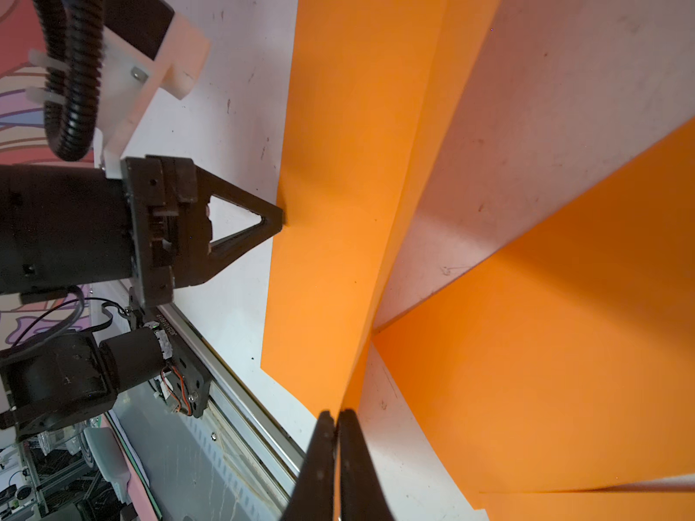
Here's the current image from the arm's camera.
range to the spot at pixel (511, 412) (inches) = 6.2
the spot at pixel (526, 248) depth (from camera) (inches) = 5.6
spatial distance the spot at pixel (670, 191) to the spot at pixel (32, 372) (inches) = 18.7
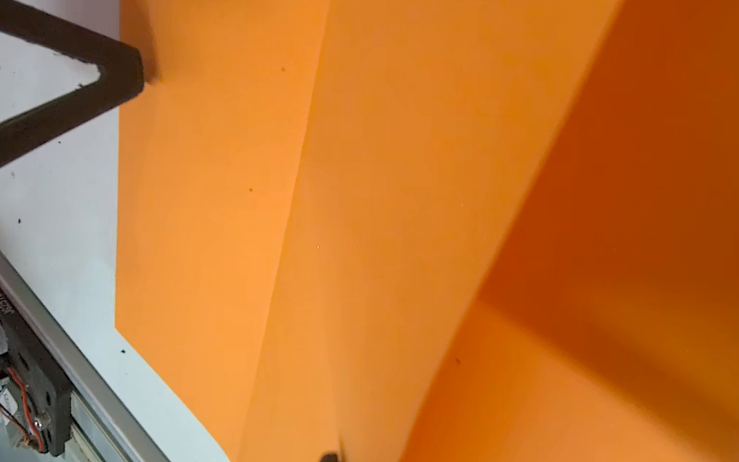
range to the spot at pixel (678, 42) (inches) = 3.6
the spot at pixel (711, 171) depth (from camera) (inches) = 3.7
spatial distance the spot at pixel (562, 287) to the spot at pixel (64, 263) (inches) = 11.1
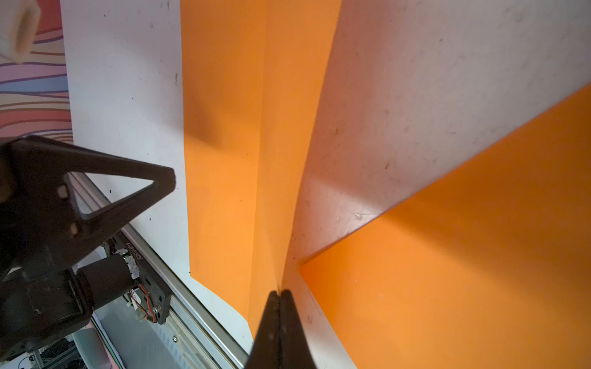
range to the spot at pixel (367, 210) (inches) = 5.5
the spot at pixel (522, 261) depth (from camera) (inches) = 4.1
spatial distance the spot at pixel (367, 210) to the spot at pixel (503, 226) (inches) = 2.6
